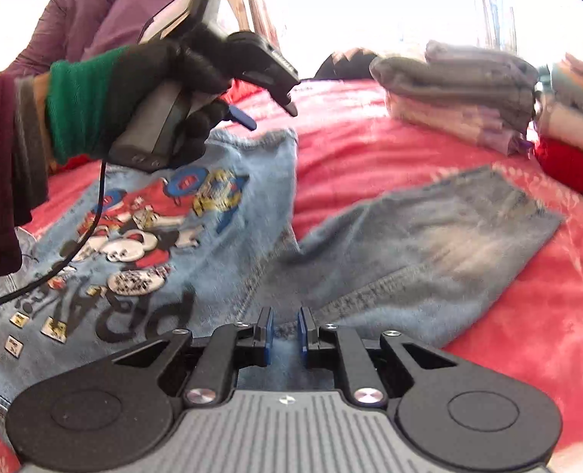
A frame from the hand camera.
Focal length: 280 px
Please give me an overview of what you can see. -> A blue garment with a colourful cartoon print is spread out on a red cloth. A black and grey gripper with a cable reaches in from the upper left, and your own gripper is at the bottom of the view. Folded fabrics are stacked in the background.
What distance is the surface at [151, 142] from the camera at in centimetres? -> 14.9
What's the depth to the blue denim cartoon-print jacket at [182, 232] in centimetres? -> 24.4
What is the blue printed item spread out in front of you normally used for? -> Wearing as clothing
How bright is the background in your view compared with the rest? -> The background at the top is very bright and washed out in places.
